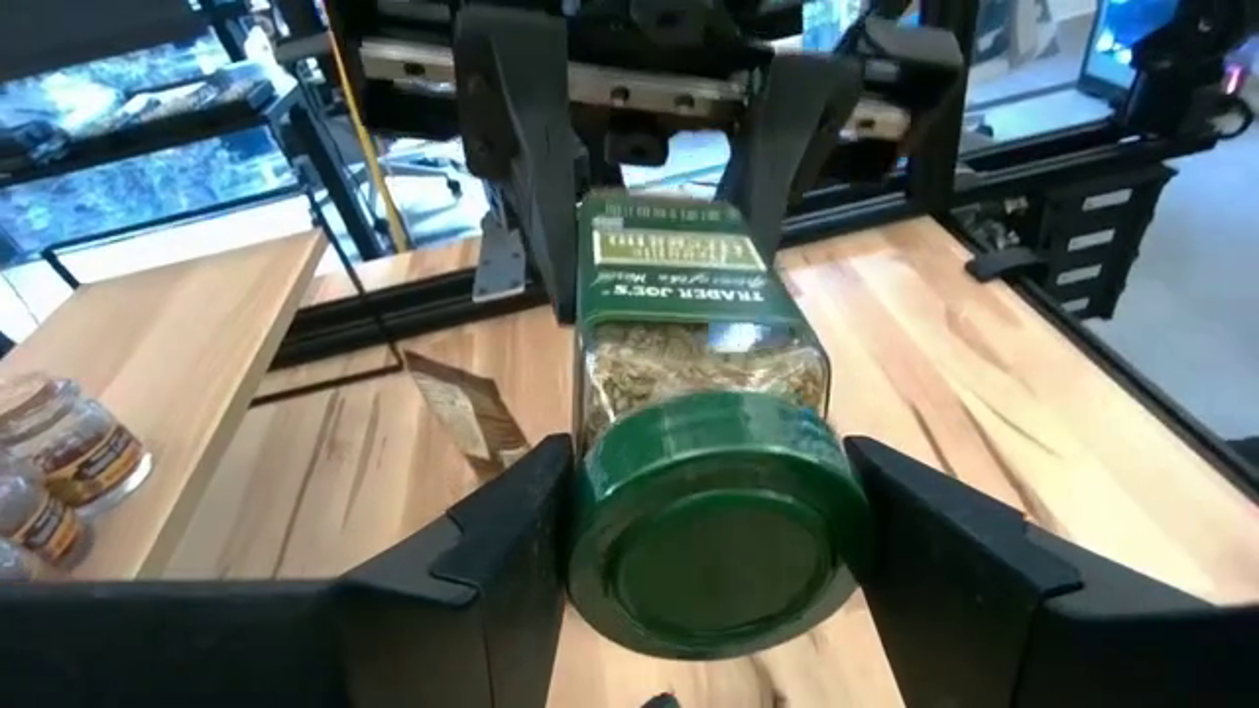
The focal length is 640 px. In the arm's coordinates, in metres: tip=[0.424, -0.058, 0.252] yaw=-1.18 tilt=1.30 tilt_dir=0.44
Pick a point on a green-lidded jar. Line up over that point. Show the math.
Green-lidded jar: pixel (719, 531)
Going straight down, the gripper lands at: (694, 471)
Offset right in the image ≈ 0.003 m
Offset up in the image ≈ -0.022 m
Image right, in the arm's axes = (cos(yaw), sin(yaw)) = (cos(-1.18), sin(-1.18)) = (0.381, -0.925)
Image up, in the arm's axes = (-sin(yaw), cos(yaw)) = (0.925, 0.381)
Move = offset right × image right + offset up × image up = 0.003 × (0.381, -0.925) + (-0.022) × (0.925, 0.381) = (-0.019, -0.011) m
Goal = tip + move = (0.424, -0.058) + (-0.019, -0.011) = (0.405, -0.069) m
Distance to move = √((-0.019)² + (-0.011)²) = 0.022 m
Lined up before the move (within 0.02 m)? 0.022 ≥ 0.02, so no
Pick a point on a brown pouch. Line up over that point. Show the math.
Brown pouch: pixel (461, 394)
Going straight down, the gripper lands at: (694, 471)
Offset right in the image ≈ -0.141 m
Offset up in the image ≈ 0.212 m
Image right, in the arm's axes = (cos(yaw), sin(yaw)) = (cos(-1.18), sin(-1.18)) = (0.381, -0.925)
Image up, in the arm's axes = (-sin(yaw), cos(yaw)) = (0.925, 0.381)
Move = offset right × image right + offset up × image up = -0.141 × (0.381, -0.925) + 0.212 × (0.925, 0.381) = (0.142, 0.211) m
Goal = tip + move = (0.424, -0.058) + (0.142, 0.211) = (0.566, 0.153) m
Distance to move = √(0.142² + 0.211²) = 0.254 m
Lined up before the move (within 0.02 m)? 0.254 ≥ 0.02, so no
